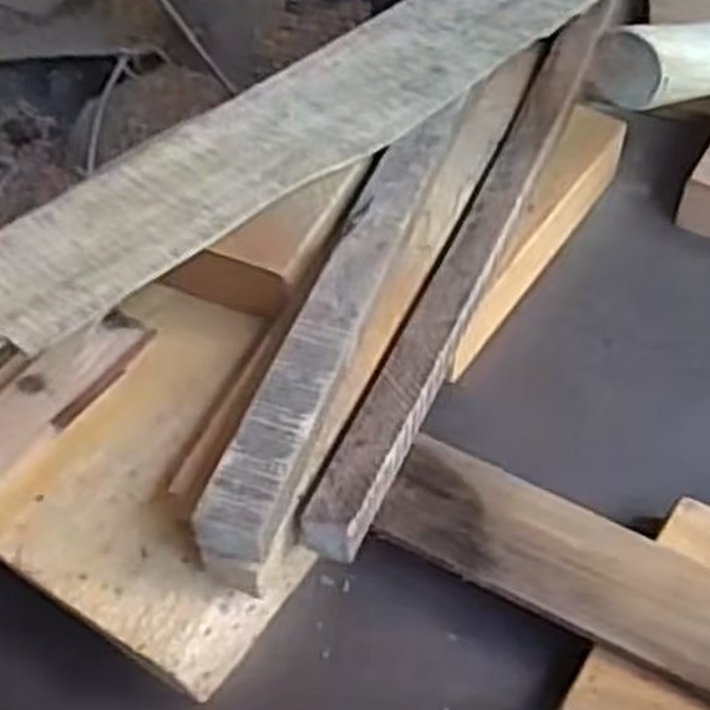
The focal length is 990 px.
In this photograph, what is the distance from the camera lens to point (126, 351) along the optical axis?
43.8 centimetres

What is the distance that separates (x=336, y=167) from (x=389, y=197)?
0.096ft

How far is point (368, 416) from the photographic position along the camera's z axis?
0.39 m

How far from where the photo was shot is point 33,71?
1.64m

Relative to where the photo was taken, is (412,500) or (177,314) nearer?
(412,500)

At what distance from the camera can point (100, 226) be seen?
42.0cm

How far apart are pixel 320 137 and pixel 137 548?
206 mm

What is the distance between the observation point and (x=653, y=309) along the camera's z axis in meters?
0.51

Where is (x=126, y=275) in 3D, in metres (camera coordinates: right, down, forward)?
(-0.091, -0.030, 0.396)

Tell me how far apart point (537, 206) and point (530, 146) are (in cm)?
3.2

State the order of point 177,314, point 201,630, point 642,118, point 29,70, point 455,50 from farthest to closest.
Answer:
point 29,70, point 642,118, point 455,50, point 177,314, point 201,630

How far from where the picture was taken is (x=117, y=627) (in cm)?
36.0

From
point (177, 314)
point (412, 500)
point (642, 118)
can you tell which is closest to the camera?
point (412, 500)

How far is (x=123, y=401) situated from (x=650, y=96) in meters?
0.26

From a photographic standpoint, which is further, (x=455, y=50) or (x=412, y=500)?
(x=455, y=50)

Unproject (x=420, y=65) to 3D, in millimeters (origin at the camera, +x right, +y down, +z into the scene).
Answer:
(32, -141, 501)

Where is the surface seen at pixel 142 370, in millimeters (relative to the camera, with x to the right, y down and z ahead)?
(-94, 8, 438)

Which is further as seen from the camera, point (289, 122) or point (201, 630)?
point (289, 122)

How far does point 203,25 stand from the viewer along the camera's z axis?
1.48 metres

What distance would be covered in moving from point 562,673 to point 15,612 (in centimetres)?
22.2

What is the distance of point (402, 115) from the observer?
1.571 feet

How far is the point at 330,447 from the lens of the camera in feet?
1.27

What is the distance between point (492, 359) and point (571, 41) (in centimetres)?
17.3
